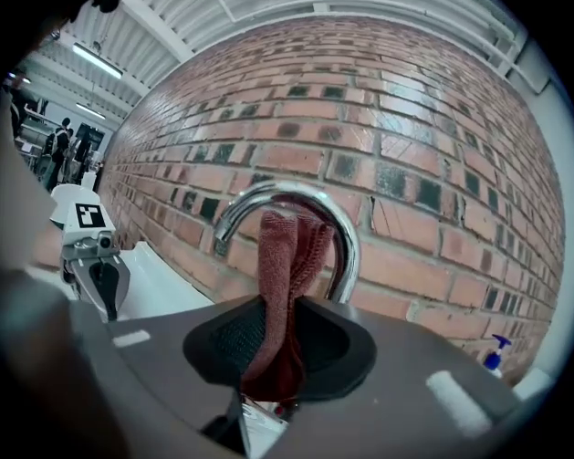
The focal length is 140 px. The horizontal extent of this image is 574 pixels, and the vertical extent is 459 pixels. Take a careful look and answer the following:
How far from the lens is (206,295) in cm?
23.5

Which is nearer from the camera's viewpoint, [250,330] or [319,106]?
[250,330]

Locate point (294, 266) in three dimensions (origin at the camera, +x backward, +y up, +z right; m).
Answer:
(-0.103, -0.028, 0.006)

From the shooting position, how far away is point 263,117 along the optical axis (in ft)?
0.796

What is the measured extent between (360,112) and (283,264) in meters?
0.292

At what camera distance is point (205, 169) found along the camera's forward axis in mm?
268

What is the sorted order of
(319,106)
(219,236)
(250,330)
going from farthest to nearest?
(319,106)
(219,236)
(250,330)

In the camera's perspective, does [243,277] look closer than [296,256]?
No

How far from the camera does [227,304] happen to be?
80 mm

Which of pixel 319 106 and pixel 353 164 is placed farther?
pixel 319 106

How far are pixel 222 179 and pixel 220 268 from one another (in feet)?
0.567

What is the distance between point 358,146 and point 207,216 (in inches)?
11.80

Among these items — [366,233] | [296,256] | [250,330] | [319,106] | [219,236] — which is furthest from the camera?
[319,106]

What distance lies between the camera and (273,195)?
118 mm

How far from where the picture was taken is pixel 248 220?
8.83 inches

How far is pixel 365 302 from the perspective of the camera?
16.6 cm

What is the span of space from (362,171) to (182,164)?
42.4 centimetres

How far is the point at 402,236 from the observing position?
6.32 inches

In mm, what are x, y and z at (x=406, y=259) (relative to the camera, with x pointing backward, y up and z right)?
(-156, -43, 167)

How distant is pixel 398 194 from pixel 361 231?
0.080 metres

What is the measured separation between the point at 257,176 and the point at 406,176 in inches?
9.54

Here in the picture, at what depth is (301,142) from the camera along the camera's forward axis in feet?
0.699

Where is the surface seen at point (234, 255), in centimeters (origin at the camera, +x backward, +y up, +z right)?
(-22.6, -4.6, -9.1)
